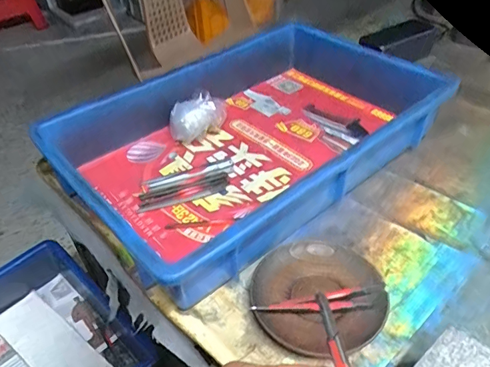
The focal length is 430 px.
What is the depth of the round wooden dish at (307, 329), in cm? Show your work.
Endpoints: (249, 298), (389, 298)
Real size ≈ 12.3 cm
Size in pixels = 389 − 249 = 140 px
Depth = focal length × real size ÷ size in pixels = 430 × 12.3 ÷ 140 = 37.8 cm
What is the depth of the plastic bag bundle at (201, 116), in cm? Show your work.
Endpoints: (169, 127), (225, 103)
Real size ≈ 7.9 cm
Size in pixels = √((225 − 169)² + (127 − 103)²) = 61 px
Depth = focal length × real size ÷ size in pixels = 430 × 7.9 ÷ 61 = 55.7 cm
